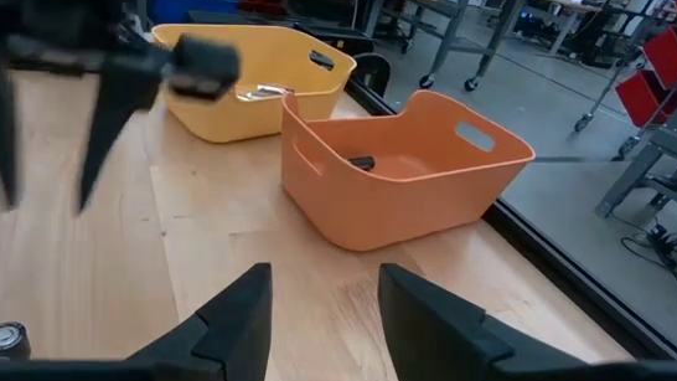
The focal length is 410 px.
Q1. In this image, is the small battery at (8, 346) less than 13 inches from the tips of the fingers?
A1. Yes

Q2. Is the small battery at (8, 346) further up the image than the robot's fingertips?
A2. No

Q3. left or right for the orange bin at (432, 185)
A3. Right

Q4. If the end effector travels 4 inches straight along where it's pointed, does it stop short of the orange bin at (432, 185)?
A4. Yes

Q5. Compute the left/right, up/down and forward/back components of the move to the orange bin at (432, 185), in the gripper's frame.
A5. 3.5 inches right, 1.2 inches down, 7.0 inches forward

